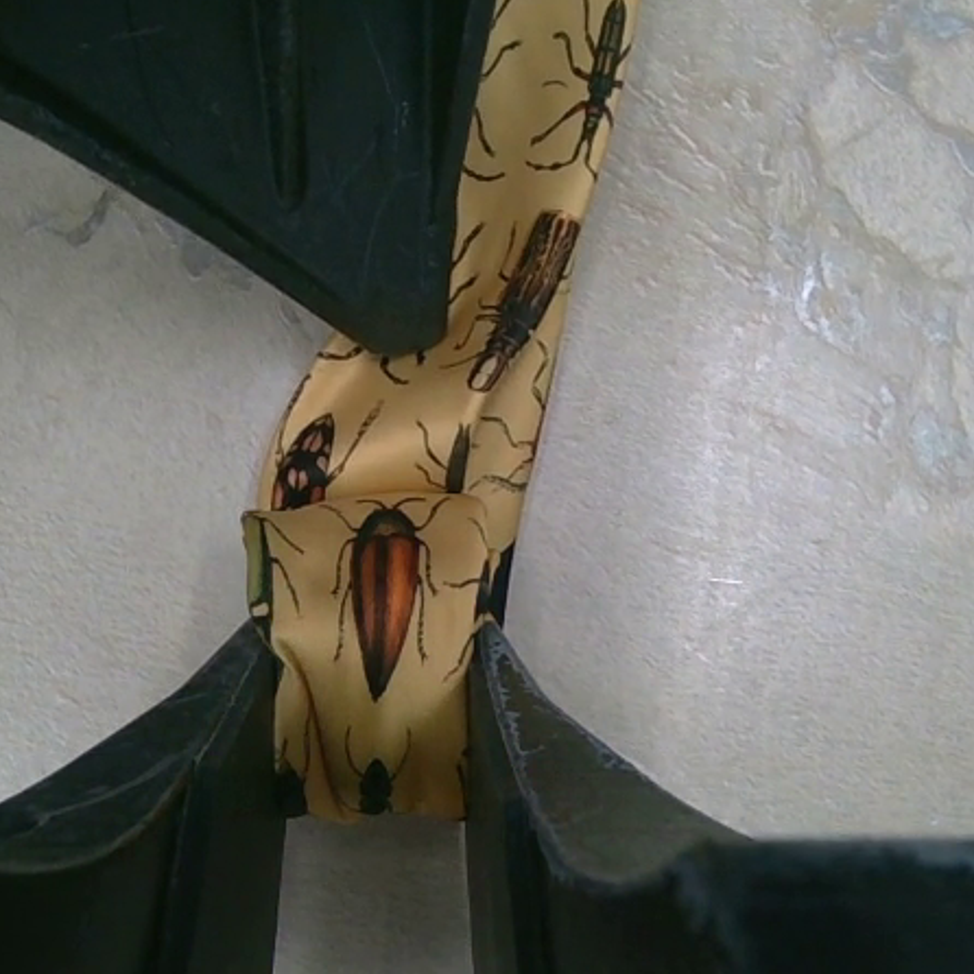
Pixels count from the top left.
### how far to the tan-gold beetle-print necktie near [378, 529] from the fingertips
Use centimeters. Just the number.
2.4

